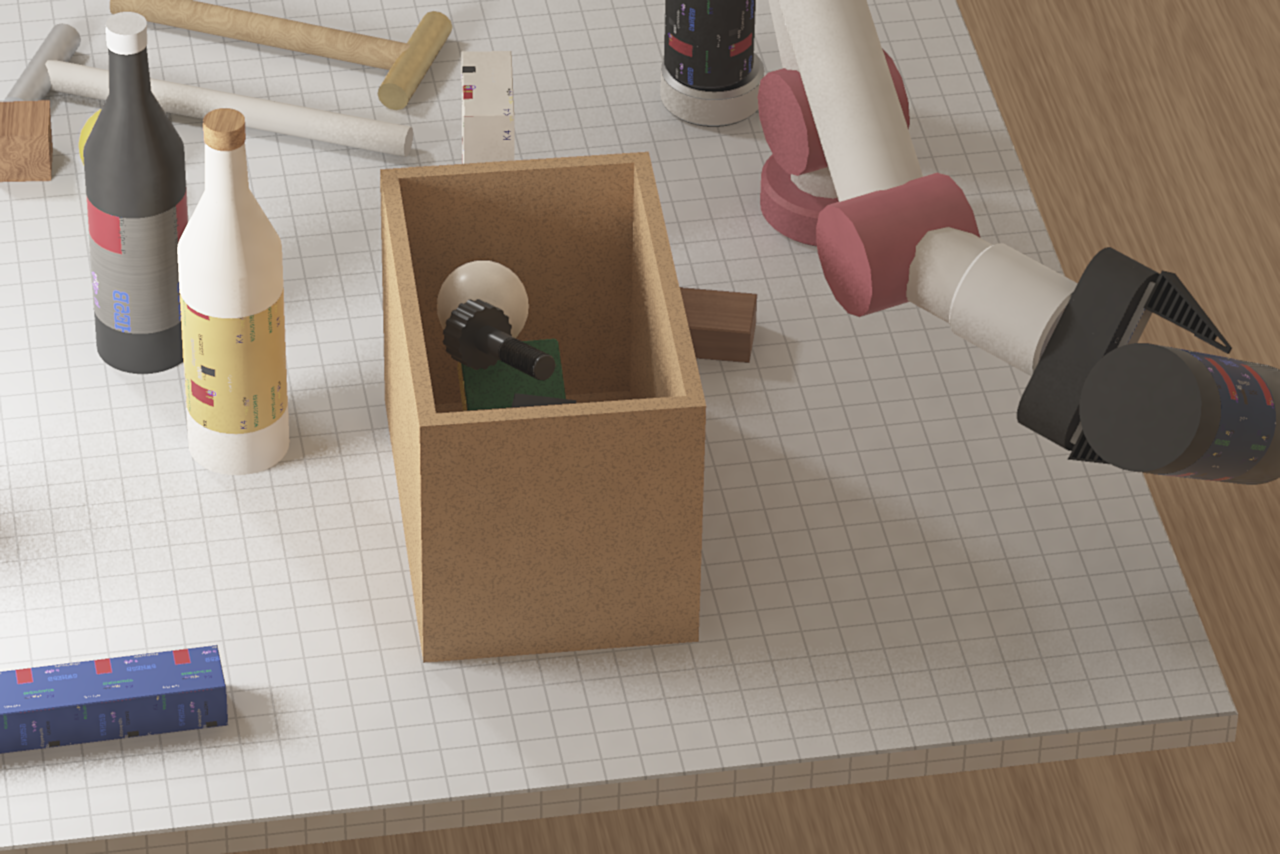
Query: From the camera, how far is the hammer at x=201, y=100? Tell me briefly.
Result: The depth is 4.04 m.
Query: Camera distance of the bottle at x=233, y=314? Tell me briefly.
Result: The camera is 3.61 m from the bottle at x=233, y=314.
Query: Answer this for the image: the spot at pixel x=825, y=852 closer to the camera than the spot at pixel x=719, y=553?
Result: Nope
Query: What's the distance from my viewpoint to the spot at pixel x=1205, y=48? Tell me briefly.
Result: I'd estimate 5.27 m.
Query: Report the depth value at the bolt at x=491, y=341. Tell me briefly.
Result: Depth: 3.55 m.
Query: For this image, determine the depth of the spot at pixel x=533, y=214. Tell me briefly.
Result: 3.67 m or so.
